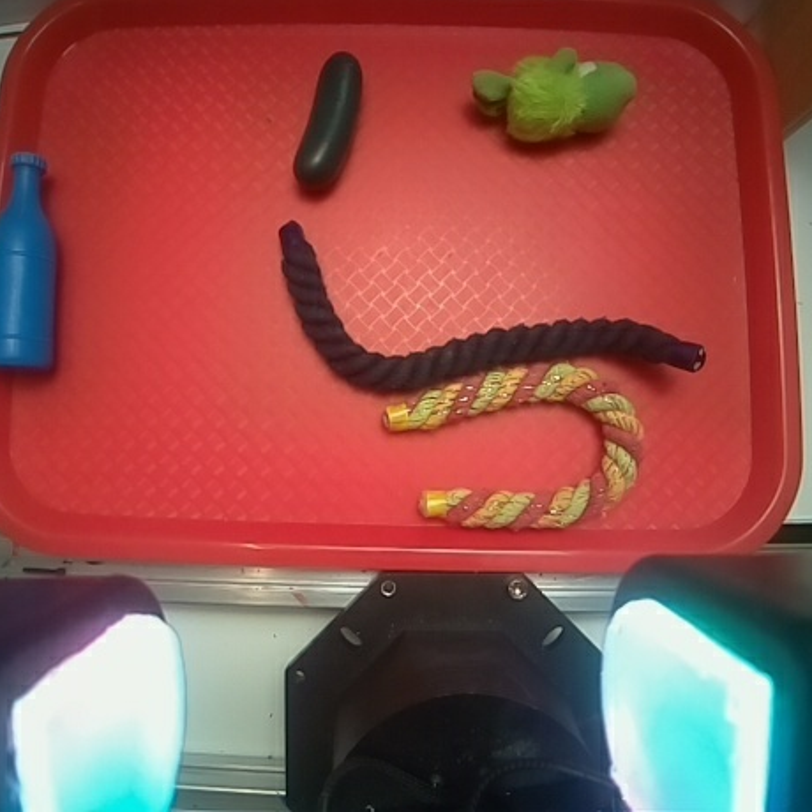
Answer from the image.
Going from the top of the image toward the bottom, which do you get to later: the blue bottle near (20, 263) or the plastic pickle? Answer: the blue bottle
Which of the plastic pickle or the blue bottle near (20, 263) has the larger y coordinate if y increases upward in the image? Answer: the plastic pickle
If something struck the blue bottle near (20, 263) on its left as seen in the photo, would the blue bottle near (20, 263) move toward the edge or the middle of the frame? Answer: the middle
To slide the blue bottle near (20, 263) toward the plastic pickle, which way do I push it, right or left, from the camera's view? Answer: right
